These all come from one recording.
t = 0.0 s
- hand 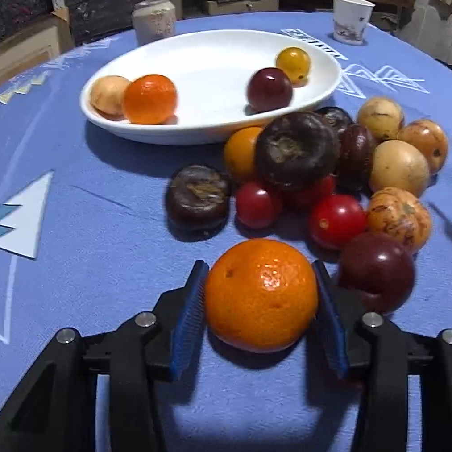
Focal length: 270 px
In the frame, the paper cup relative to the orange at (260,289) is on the right.
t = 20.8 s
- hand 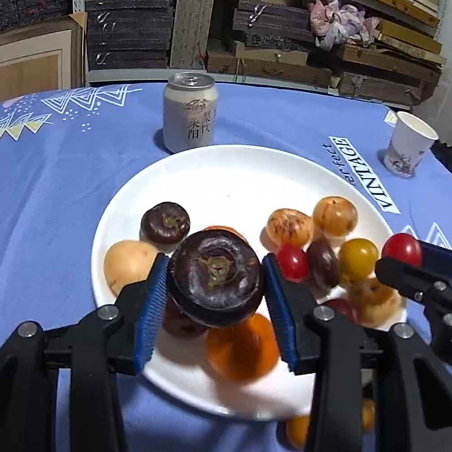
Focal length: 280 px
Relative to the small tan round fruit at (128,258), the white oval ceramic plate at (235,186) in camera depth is farther.
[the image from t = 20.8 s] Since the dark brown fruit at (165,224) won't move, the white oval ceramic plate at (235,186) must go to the left in the image to meet it.
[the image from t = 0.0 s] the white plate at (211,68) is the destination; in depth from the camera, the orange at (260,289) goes farther
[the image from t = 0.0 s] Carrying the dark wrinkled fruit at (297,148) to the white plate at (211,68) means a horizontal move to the left in the frame.
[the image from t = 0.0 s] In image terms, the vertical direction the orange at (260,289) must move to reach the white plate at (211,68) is up.
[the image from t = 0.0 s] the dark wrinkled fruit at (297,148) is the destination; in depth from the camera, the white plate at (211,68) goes closer
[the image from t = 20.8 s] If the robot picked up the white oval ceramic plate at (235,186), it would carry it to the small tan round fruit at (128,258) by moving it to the left in the frame.
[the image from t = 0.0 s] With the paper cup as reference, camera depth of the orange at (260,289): closer.
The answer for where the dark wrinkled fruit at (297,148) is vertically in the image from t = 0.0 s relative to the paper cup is down.
